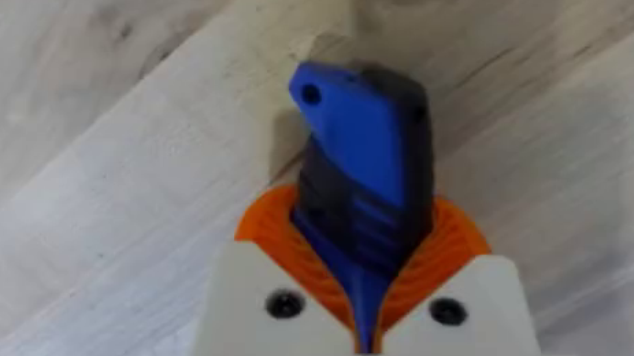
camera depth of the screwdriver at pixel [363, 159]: 6 inches.
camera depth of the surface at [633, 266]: 8 inches.
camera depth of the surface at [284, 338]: 4 inches.
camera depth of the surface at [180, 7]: 7 inches.
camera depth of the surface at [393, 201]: 6 inches.
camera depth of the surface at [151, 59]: 7 inches.
